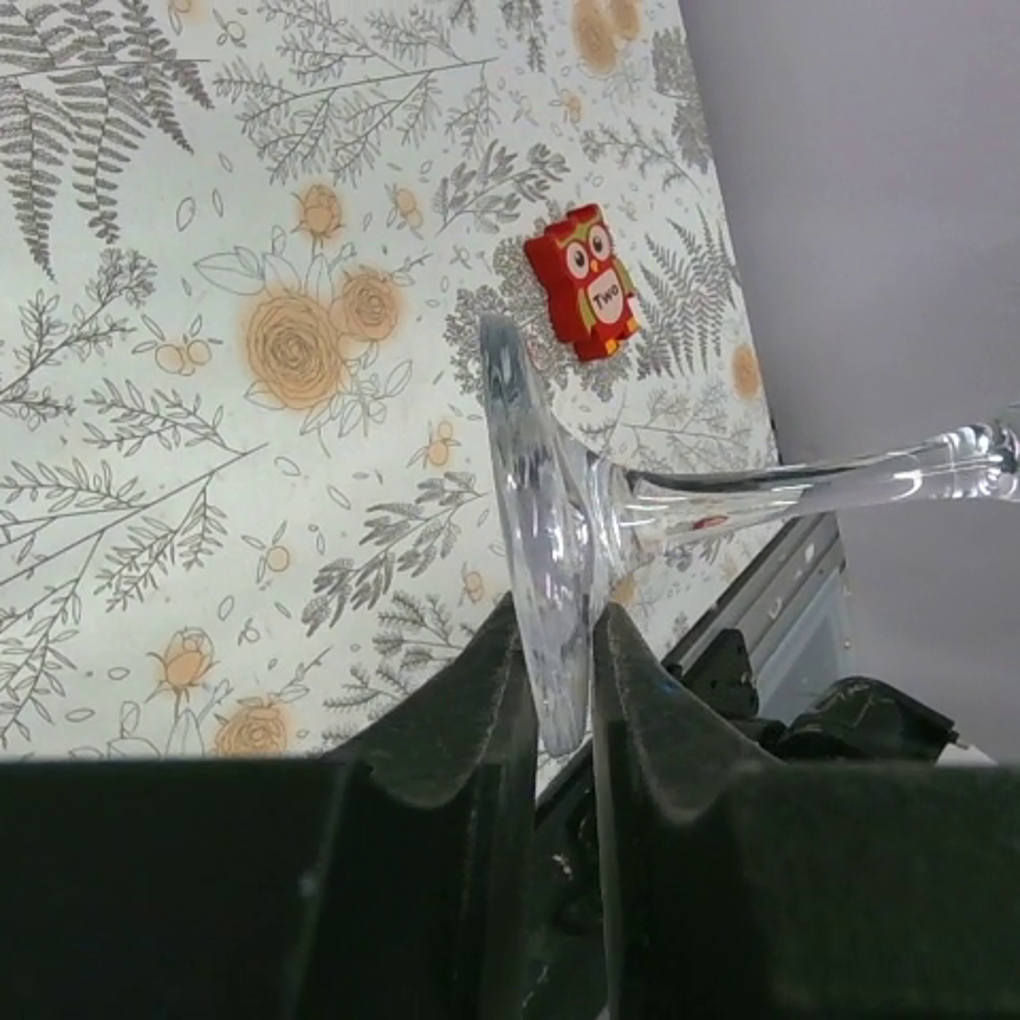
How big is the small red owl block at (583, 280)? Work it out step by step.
Real size ≈ 6.9 cm
Opposite edges: (562, 222), (610, 354)
Size in pixels = √((610 − 562)² + (354 − 222)²) = 140 px
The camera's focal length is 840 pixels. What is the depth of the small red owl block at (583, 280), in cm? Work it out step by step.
Distance = focal length × real size ÷ size in pixels = 840 × 6.9 ÷ 140 = 41.4 cm
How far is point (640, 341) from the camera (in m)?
0.488
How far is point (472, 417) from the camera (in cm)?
37.8
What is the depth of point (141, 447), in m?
0.262
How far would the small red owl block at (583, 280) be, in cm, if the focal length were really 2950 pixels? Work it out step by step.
Distance = focal length × real size ÷ size in pixels = 2950 × 6.9 ÷ 140 = 145.4 cm
